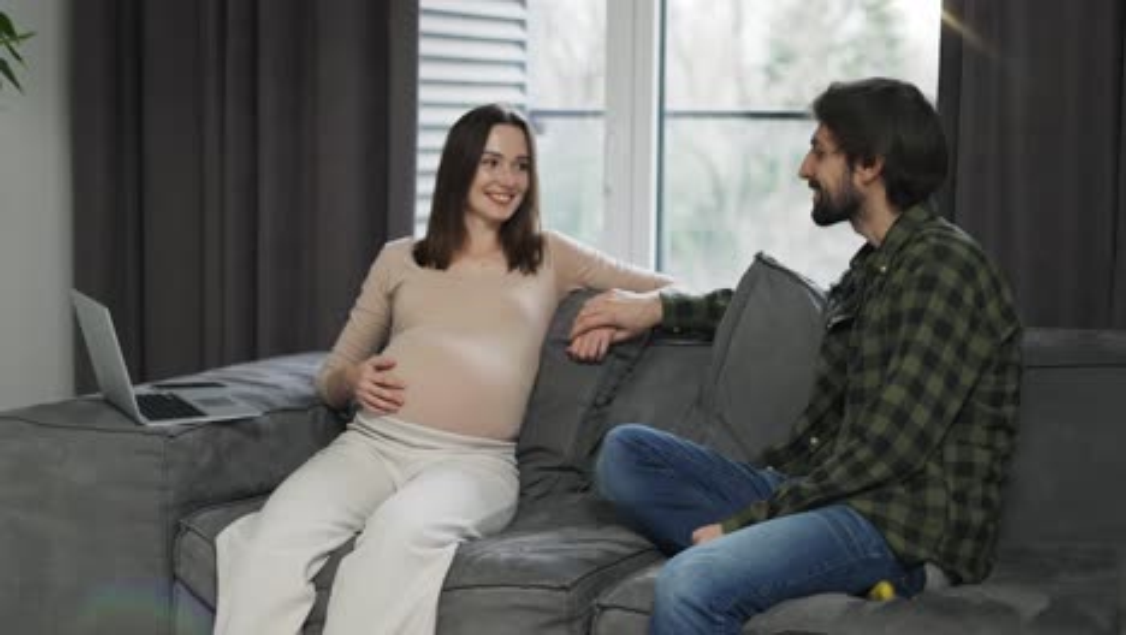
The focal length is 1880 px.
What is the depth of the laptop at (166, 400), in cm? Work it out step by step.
Endpoints: (70, 289), (258, 415)
Actual span ≈ 40.0 cm
Span in pixels = √((258 − 70)² + (415 − 289)²) = 226 px
Depth = focal length × actual span / span in pixels = 1880 × 40.0 / 226 = 332.7 cm
